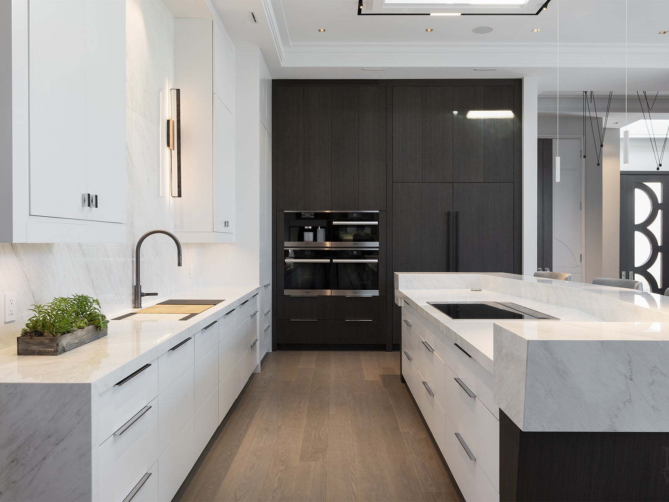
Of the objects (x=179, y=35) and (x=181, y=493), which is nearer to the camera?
(x=181, y=493)

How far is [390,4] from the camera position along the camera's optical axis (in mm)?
3693

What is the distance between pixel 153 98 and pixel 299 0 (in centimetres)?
155

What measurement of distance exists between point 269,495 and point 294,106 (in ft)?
13.0

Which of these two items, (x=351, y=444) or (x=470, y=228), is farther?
(x=470, y=228)

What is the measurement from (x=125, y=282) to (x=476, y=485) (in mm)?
2103

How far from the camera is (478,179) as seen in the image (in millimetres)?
5064

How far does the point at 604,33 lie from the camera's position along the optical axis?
444 cm

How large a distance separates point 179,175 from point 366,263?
243 cm

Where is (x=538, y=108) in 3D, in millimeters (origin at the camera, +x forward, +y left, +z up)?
(6119, -2655, 1856)

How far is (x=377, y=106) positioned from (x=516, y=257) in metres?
2.21

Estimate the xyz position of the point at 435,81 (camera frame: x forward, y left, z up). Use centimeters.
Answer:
(507, -109, 182)

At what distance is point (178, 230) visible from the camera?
3439 mm

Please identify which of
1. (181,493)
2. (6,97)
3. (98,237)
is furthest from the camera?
(181,493)

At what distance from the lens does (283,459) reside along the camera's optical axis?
8.24ft

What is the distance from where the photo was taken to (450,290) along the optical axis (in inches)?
146

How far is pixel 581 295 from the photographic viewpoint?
2427 mm

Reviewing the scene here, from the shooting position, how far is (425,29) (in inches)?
171

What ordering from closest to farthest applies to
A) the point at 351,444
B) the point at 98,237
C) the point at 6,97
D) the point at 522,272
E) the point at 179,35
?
the point at 6,97 < the point at 98,237 < the point at 351,444 < the point at 179,35 < the point at 522,272

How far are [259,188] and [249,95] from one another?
0.84 m

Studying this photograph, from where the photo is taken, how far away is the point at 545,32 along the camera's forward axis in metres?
4.42

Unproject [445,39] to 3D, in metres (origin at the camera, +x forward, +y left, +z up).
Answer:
(4.60, -1.09, 2.06)

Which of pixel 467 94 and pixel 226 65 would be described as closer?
pixel 226 65
